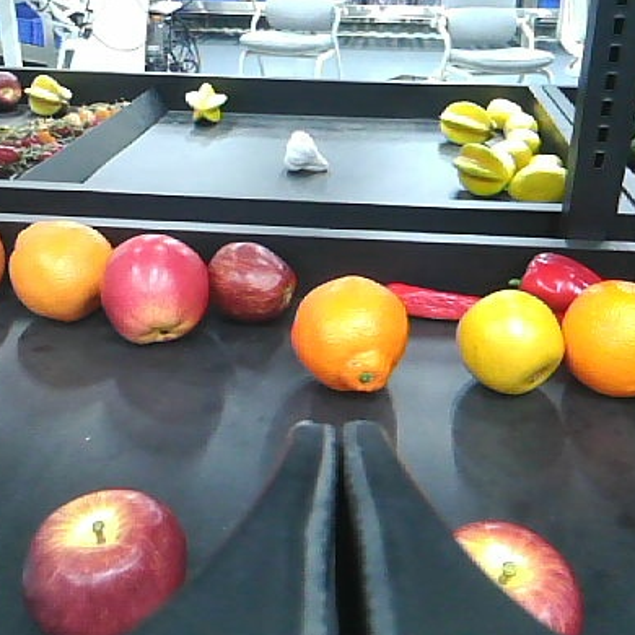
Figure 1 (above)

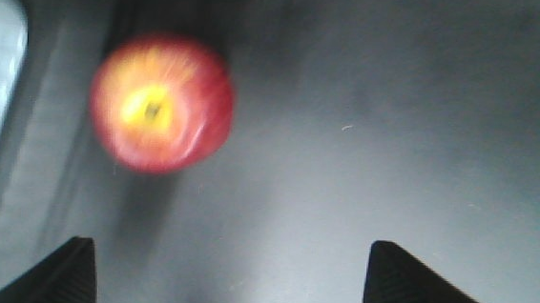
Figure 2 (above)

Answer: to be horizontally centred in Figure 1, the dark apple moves right.
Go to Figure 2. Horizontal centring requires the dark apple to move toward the right.
